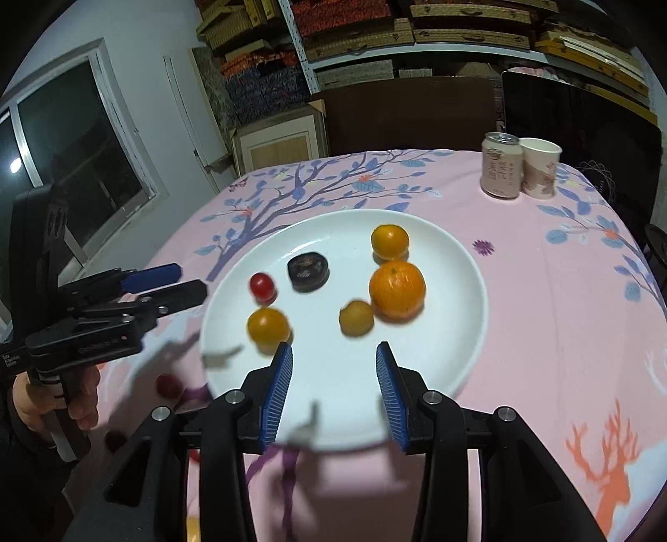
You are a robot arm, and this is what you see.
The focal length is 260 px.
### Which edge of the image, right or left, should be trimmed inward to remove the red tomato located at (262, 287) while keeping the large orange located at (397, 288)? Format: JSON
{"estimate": "left"}

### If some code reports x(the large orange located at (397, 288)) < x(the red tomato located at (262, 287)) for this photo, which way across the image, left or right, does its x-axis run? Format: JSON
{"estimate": "left"}

